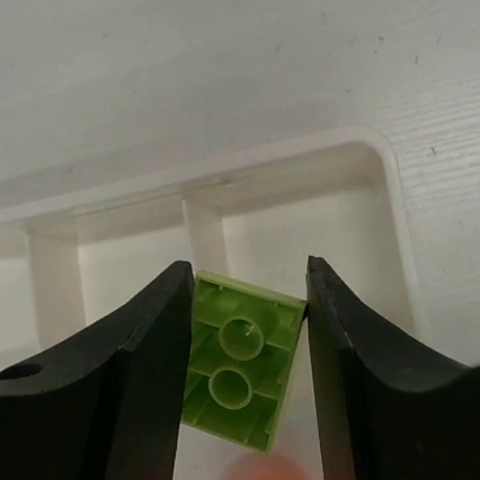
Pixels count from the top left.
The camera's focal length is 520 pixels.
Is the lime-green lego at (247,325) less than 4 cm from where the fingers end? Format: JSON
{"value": true}
